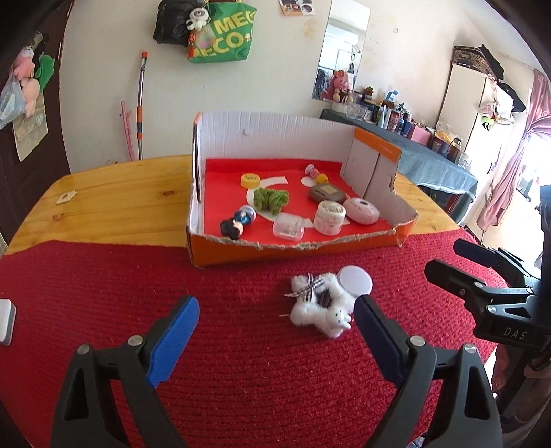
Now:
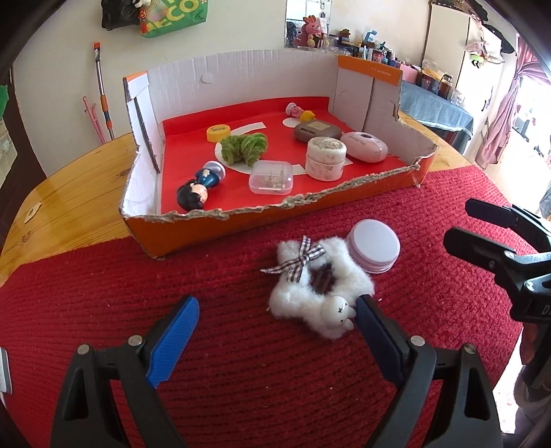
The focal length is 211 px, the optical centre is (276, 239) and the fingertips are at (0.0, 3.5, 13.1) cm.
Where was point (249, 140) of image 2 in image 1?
[276, 195]
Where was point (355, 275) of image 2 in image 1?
[345, 296]
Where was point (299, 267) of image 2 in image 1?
[309, 292]
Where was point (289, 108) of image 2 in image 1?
[308, 169]
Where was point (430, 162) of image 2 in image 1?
[410, 227]
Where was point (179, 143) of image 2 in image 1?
[217, 181]
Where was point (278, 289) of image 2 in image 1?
[297, 305]
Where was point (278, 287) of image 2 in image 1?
[297, 305]
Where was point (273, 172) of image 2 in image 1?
[291, 222]
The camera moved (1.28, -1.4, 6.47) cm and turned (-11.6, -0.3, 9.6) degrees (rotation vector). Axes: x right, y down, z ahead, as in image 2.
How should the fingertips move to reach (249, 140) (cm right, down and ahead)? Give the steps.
Same point in image 1: (276, 195)
Lens distortion: too large to triangulate
Depth ≈ 17.5 cm
Right of the camera ≈ -2.4 cm
Down from the camera ≈ -9.0 cm
Offset = (right, down, depth) - fingertips = (-2.4, -9.0, 17.5) - (0.0, 3.5, 13.1) = (-2.4, -12.5, 4.4) cm
Would closing now pinch that exact spot? no
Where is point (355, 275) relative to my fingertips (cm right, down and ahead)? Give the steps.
Same point in image 1: (345, 296)
Lens distortion: too large to triangulate
Depth ≈ 11.7 cm
Right of the camera ≈ 4.7 cm
Down from the camera ≈ 2.2 cm
Offset = (right, down, depth) - fingertips = (4.7, 2.2, 11.7) - (0.0, 3.5, 13.1) = (4.7, -1.3, -1.4) cm
Would closing now pinch that exact spot? maybe
